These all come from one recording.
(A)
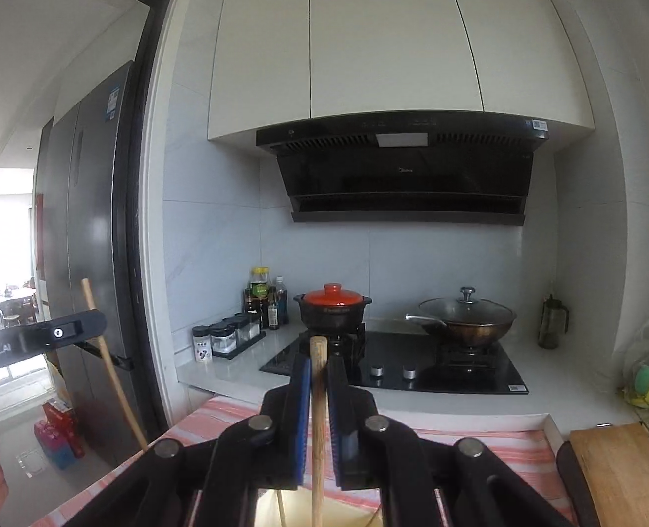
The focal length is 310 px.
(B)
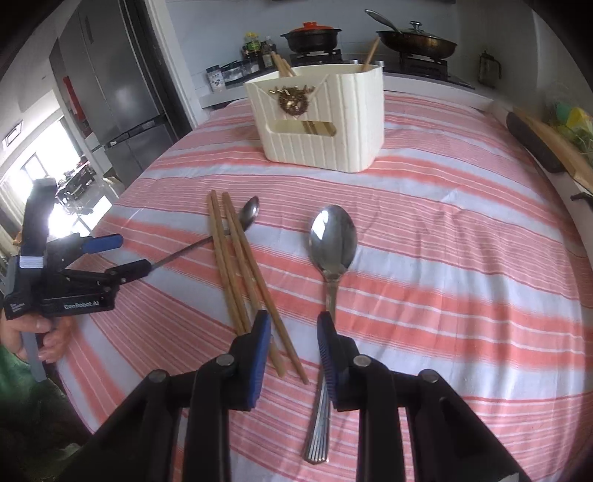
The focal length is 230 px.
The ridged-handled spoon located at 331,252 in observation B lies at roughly 7.3 in from the camera.
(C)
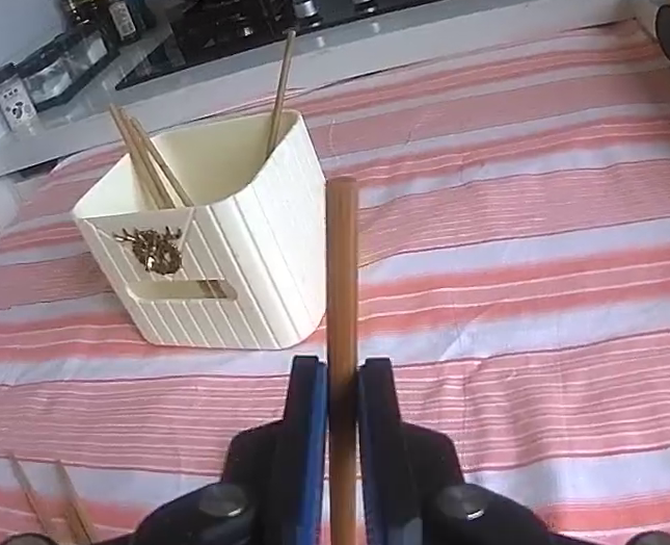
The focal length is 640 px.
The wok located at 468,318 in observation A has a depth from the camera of 29.3 in.
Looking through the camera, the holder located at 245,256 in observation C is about 15.8 in away.
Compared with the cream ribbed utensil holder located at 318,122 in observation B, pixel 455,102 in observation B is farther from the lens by 7.4 in.
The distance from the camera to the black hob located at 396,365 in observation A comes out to 33.2 in.
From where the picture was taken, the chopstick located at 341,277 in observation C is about 5.1 in away.
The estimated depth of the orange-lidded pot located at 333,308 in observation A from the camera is 35.4 in.
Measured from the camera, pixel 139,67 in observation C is 40.2 in away.
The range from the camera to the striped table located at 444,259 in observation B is 6.6 in.
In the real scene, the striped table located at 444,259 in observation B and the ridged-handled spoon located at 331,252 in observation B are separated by 4.1 in, point to point.
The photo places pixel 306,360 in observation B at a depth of 5.7 in.
